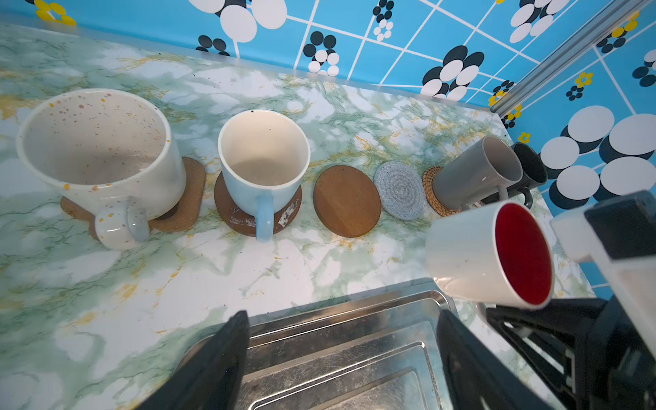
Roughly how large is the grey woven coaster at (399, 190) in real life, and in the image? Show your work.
Real span ~ 10.6 cm
Opposite edges: (391, 161), (412, 220)
Apparent span = sqrt((412 - 391)**2 + (220 - 161)**2) = 63 px
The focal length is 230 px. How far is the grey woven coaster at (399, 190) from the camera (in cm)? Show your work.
Distance = focal length * real span / apparent span = 230 * 10.6 / 63 = 38.7 cm
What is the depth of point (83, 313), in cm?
20.9
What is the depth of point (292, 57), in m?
0.450
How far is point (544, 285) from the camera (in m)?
0.200
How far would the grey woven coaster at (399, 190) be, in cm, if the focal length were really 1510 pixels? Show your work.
Distance = focal length * real span / apparent span = 1510 * 10.6 / 63 = 254.1 cm
